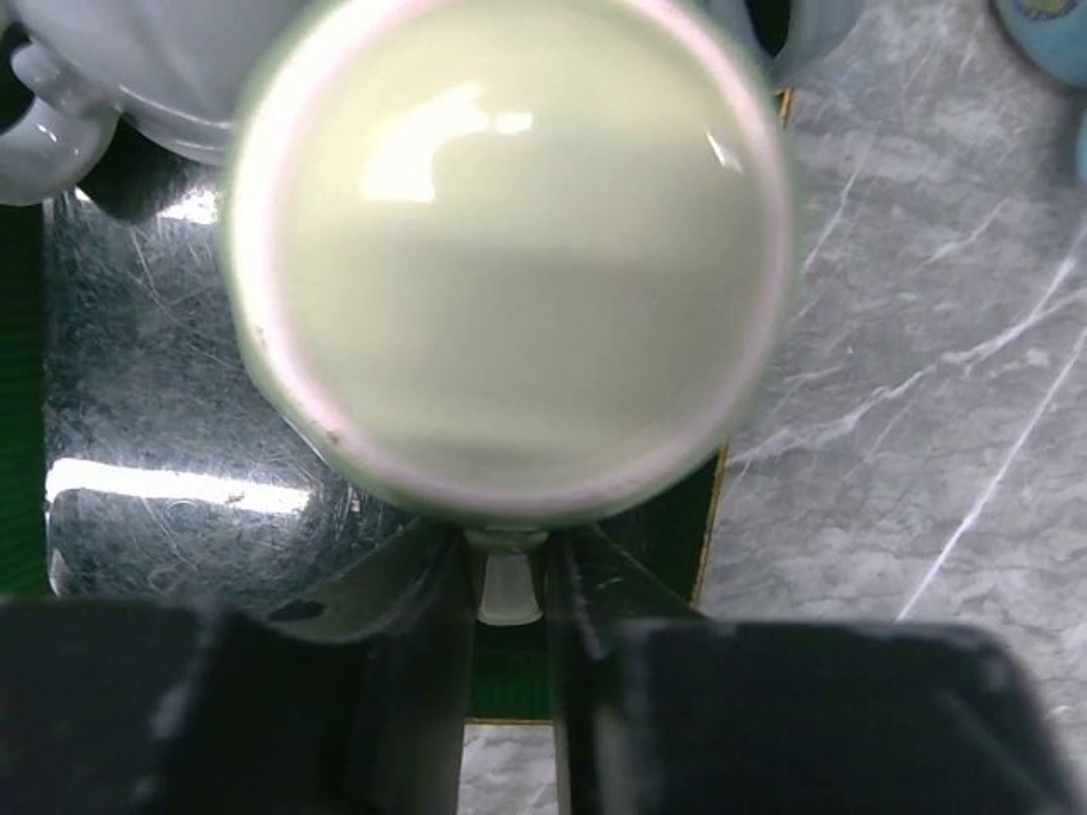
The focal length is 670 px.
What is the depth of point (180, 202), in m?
0.160
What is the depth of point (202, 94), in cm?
11.7
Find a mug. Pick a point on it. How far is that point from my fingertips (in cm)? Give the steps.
Where the fingertips would meet: at (514, 490), depth ≈ 14.9 cm
Mug: at (506, 236), depth ≈ 8.4 cm
Forward = object depth − fingertip depth = 8.4 − 14.9 = -6.5 cm
Right of the fingertips ≈ 0.2 cm
Down from the fingertips ≈ -4.0 cm
Total distance = √(forward² + right² + down²) = √((-6.5)² + 0.2² + (-4.0)²) = 7.6 cm
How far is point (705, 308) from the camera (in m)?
0.089
